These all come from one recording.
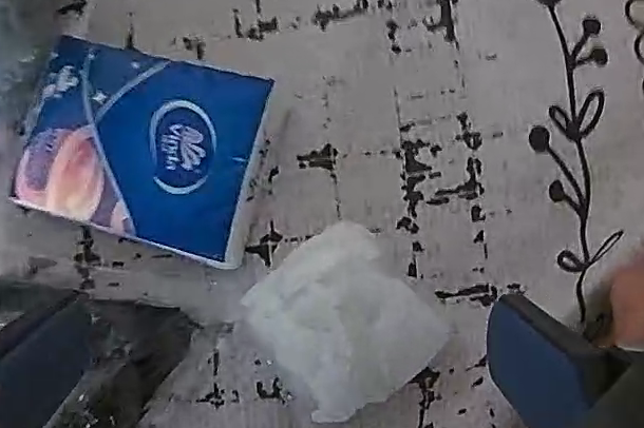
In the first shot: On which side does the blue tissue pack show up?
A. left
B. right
A
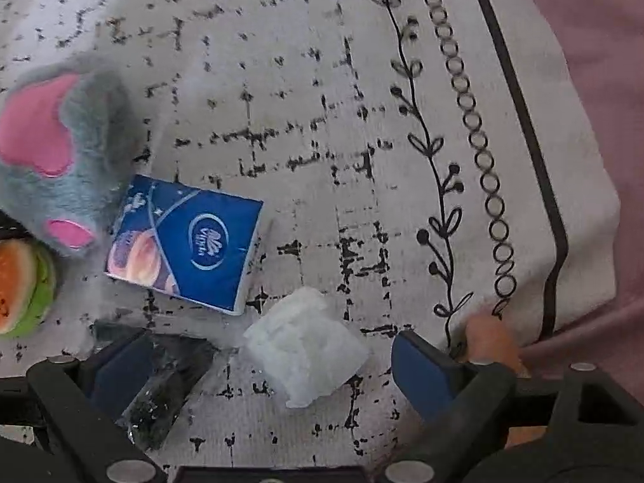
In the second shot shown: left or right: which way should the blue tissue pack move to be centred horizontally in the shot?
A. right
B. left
A
